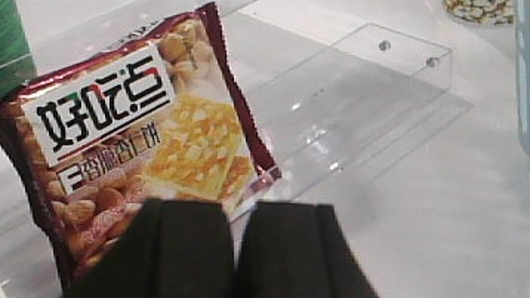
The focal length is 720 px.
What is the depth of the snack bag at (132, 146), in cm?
41.2
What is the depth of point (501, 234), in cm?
41.1
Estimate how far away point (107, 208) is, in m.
0.378
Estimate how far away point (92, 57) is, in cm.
38.3
